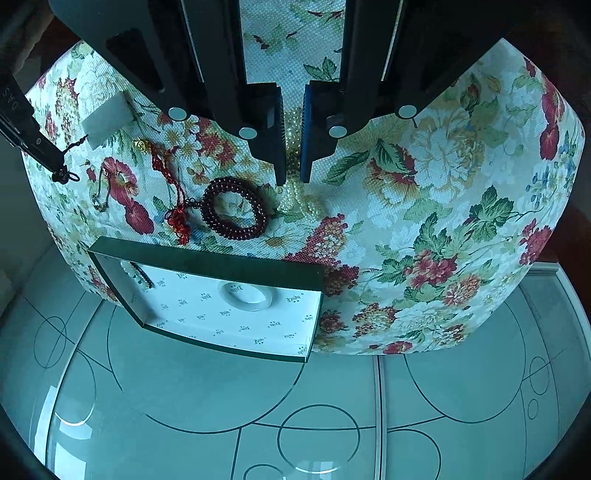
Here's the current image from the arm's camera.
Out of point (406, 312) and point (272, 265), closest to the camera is point (272, 265).
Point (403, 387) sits 13.8 inches from the camera.
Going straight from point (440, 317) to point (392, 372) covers 7.3 inches.
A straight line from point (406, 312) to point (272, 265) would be 8.1 inches long.
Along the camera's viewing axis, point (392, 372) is 15.0 inches out.
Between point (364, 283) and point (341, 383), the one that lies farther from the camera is point (341, 383).
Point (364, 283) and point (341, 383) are 10.6 inches apart.
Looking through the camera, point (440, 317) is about 11.4 inches away.
